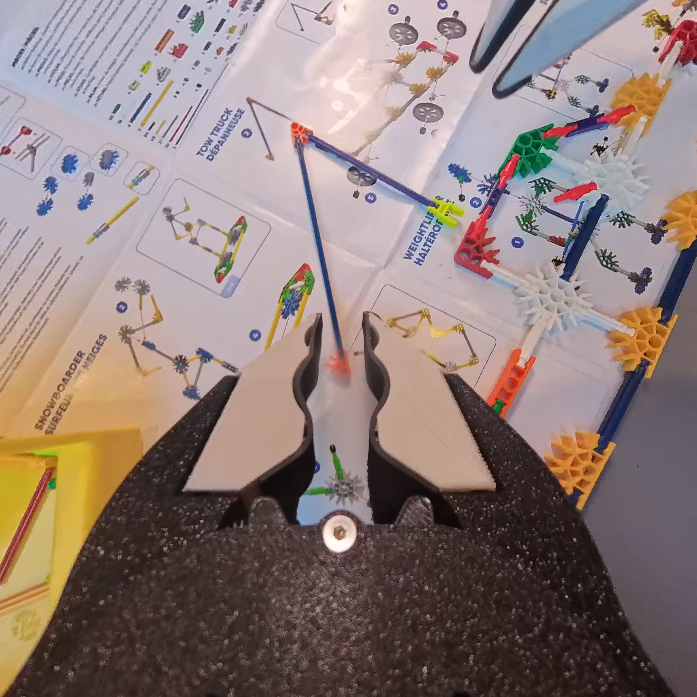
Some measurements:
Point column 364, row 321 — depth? 0.144 metres
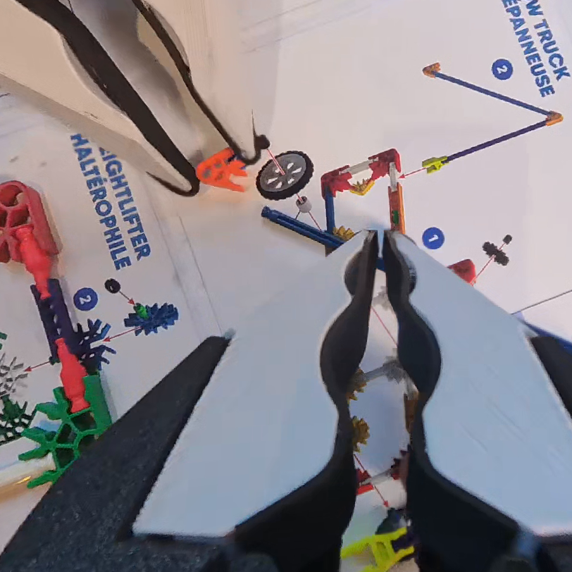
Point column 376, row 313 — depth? 0.152 metres
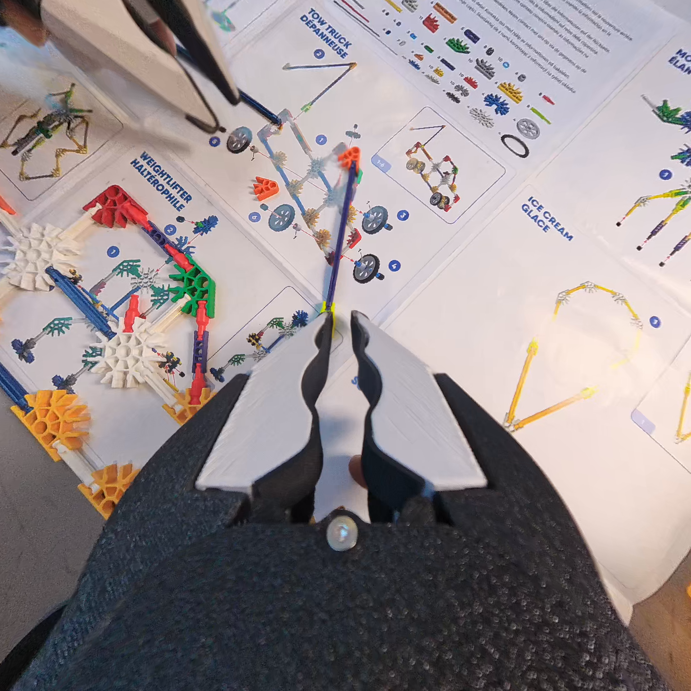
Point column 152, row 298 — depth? 0.163 metres
